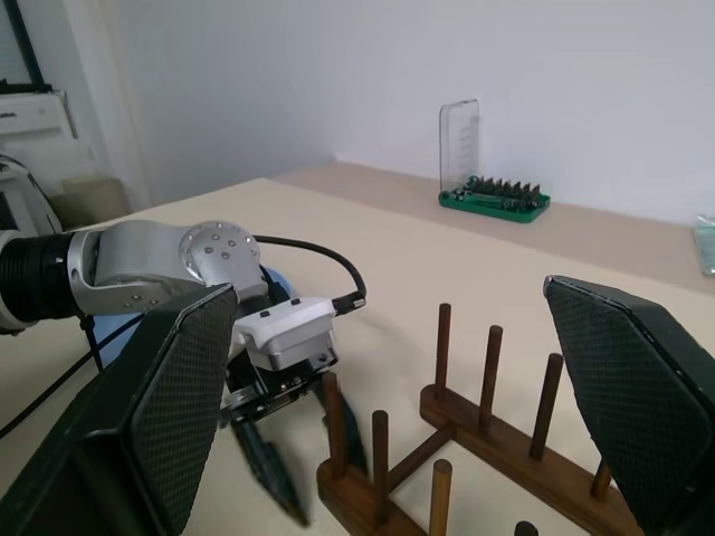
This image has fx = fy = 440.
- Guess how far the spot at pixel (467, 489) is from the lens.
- Roughly 26.5 cm.
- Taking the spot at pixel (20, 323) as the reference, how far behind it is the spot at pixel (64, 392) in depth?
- Roughly 6.8 cm.
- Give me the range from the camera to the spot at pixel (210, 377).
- Roughly 8.4 cm.
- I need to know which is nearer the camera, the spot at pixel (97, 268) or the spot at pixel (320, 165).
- The spot at pixel (97, 268).
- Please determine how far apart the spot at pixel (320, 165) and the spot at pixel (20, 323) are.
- Roughly 74.8 cm.
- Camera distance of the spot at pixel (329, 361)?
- Roughly 25.7 cm.
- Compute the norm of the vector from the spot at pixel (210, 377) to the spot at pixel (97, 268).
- Roughly 23.3 cm.
